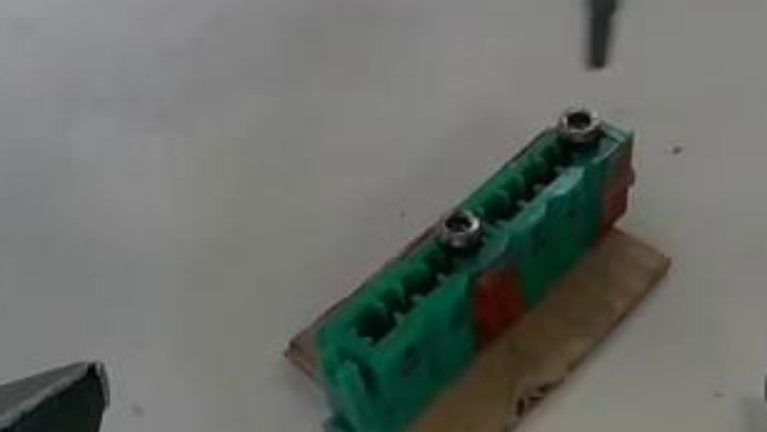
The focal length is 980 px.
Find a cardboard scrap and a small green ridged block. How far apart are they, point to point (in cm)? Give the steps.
Cardboard scrap: at (510, 375), depth ≈ 11.5 cm
Small green ridged block: at (405, 335), depth ≈ 10.2 cm
Offset across the image ≈ 1.4 cm
Depth offset = 11.5 - 10.2 = 1.3 cm
Distance = sqrt(offset across the image^2 + depth offset^2) = sqrt(1.4^2 + 1.3^2) = 1.9 cm
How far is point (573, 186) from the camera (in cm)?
11.2
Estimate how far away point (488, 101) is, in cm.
14.7
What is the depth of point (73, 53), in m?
0.169
